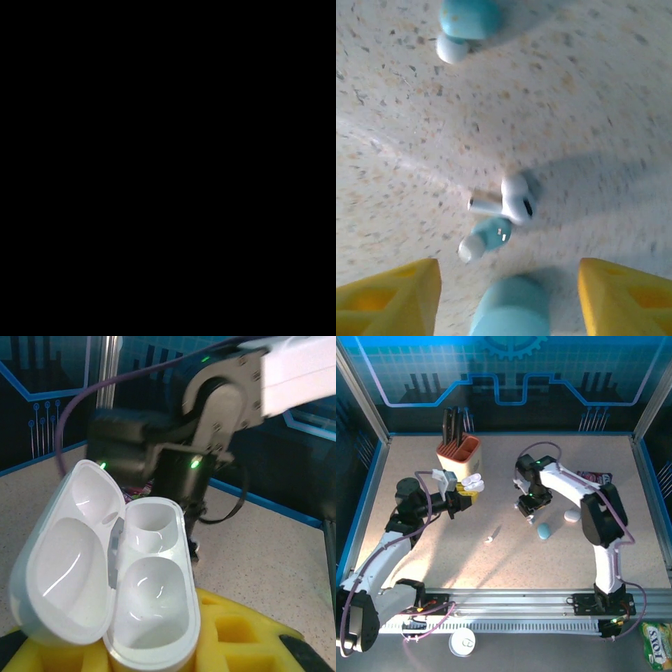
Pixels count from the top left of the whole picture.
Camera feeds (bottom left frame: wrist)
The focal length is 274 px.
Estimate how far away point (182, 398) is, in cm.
21.5
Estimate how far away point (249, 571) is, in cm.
50.2
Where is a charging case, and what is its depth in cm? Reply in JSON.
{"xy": [136, 602], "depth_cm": 6.6}
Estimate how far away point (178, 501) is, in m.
0.265
